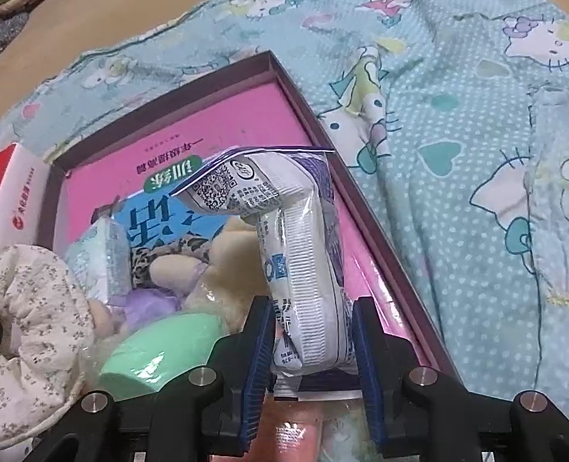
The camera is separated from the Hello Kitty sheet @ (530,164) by 18.5 centimeters.
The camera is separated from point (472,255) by 17.4 centimeters.
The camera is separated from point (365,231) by 19.3 centimeters.
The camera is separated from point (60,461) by 5.5 centimeters.
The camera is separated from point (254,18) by 37.8 centimeters.
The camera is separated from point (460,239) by 17.9 centimeters.
